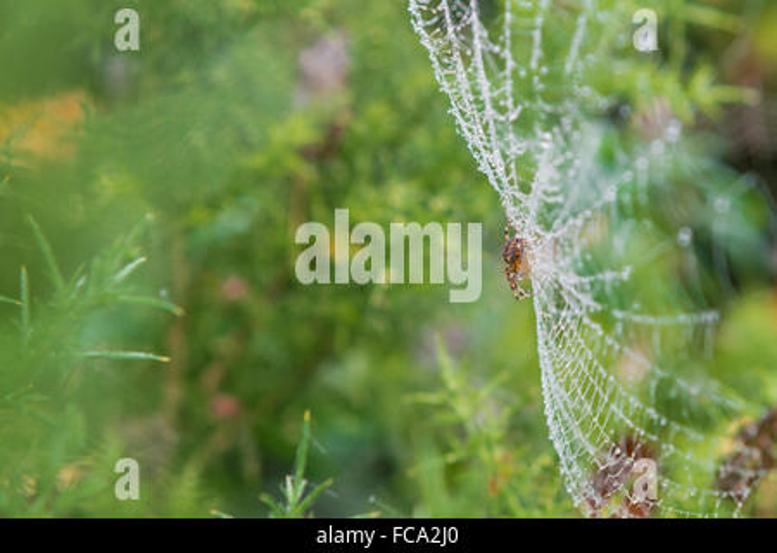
The longest visible dimension of the green leaf seen at <125, 356> is 18 millimetres.
Along the camera's viewing axis, the spider seen at <515, 263> is 320 millimetres out.
The actual length of the spider seen at <515, 263> is close to 20 millimetres.
The green leaf seen at <125, 356> sits 259 millimetres from the camera.
